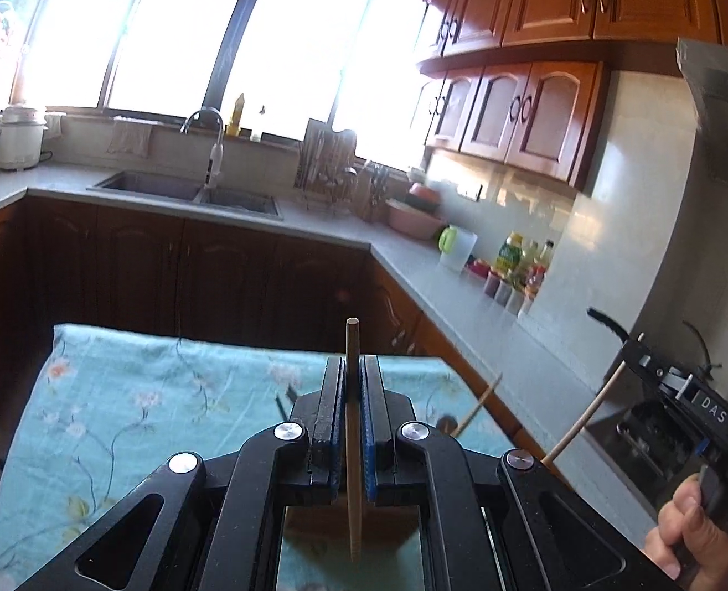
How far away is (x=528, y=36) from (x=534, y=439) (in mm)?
1131

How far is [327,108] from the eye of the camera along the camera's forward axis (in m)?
1.66

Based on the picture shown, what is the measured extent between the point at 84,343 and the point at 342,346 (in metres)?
1.14

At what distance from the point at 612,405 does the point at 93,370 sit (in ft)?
3.47

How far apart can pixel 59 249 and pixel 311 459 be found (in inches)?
54.88

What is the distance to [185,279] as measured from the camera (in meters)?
1.14

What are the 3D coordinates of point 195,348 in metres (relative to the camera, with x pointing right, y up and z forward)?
(-0.284, -0.093, 0.524)

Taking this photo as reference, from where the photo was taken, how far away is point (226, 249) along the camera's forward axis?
1142mm

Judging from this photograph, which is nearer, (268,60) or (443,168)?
(268,60)

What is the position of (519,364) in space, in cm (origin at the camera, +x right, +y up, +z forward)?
(36.7, -16.6, 73.9)

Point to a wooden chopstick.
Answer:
[353,448]

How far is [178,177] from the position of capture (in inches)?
53.69

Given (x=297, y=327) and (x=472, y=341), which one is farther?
(x=297, y=327)

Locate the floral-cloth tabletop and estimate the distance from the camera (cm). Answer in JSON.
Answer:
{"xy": [142, 403], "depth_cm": 38.4}

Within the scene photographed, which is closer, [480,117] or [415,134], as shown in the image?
[480,117]

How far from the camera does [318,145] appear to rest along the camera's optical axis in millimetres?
1407

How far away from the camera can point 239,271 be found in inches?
47.20

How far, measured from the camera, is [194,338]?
49.40 inches

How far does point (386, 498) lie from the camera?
7.1 centimetres
